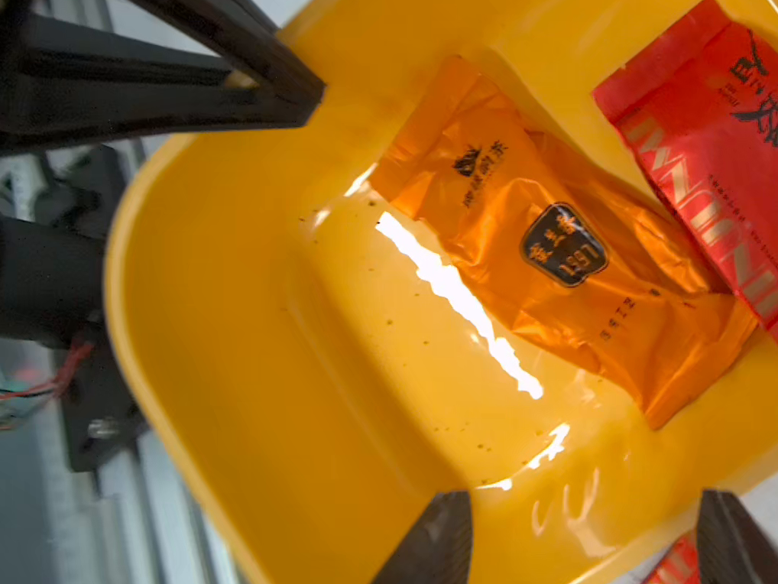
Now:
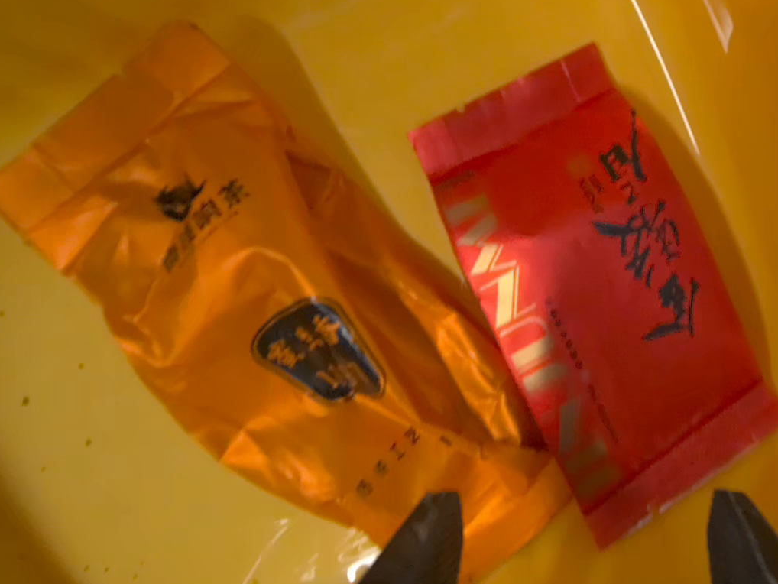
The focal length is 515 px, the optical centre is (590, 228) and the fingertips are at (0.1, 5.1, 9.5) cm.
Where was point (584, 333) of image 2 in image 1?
[741, 194]
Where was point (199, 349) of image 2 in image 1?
[493, 251]
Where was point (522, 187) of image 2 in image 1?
[677, 105]
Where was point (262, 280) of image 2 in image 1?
[523, 199]
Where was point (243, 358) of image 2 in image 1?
[516, 257]
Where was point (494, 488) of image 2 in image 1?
[695, 337]
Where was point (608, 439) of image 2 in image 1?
[775, 270]
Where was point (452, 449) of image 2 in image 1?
[661, 300]
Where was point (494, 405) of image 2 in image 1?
[684, 270]
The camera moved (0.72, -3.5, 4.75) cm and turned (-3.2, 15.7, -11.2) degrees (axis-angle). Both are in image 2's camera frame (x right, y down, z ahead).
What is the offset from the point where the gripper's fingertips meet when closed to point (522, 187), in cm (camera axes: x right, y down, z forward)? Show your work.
Match in image 1: (677, 105)
Lens distortion: small, but non-square pixels can throw off triangulation
Depth by eye: about 12.0 cm
Right of the camera = (x - centre x) * depth / focal length = (522 - 590) * 12.0 / 515 = -1.6 cm
Down from the camera = (y - centre y) * depth / focal length = (187 - 228) * 12.0 / 515 = -1.0 cm
From the fingertips = (right, down, depth) - fingertips = (-1.6, -1.0, 12.0) - (0.1, 5.1, 9.5) = (-1.7, -6.1, 2.5) cm
Between the fingers? no
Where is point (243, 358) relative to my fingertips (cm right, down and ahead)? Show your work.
Match in image 1: (516, 257)
Lens distortion: small
Corrected for the turn = (516, 257) rotated by (3.2, -15.7, 11.2) degrees = (361, 199)
Disparity in y = 199 - 358 = -159 px
Pixels from centre = 199 - 228 = -29 px
Depth = (focal length * move down - pixels from centre * move ahead) / disparity = (515 * (-3.5) - (-29) * 4.75) / (-159) = (-1802.5 - (-137.75)) / (-159) = -1664.75 / (-159) = 10.5 cm
Right of the camera: about -7.1 cm
Down from the camera: about 2.4 cm
From the fingertips = (right, down, depth) - fingertips = (-7.1, 2.4, 10.5) - (0.1, 5.1, 9.5) = (-7.2, -2.7, 1.0) cm
Between the fingers? no
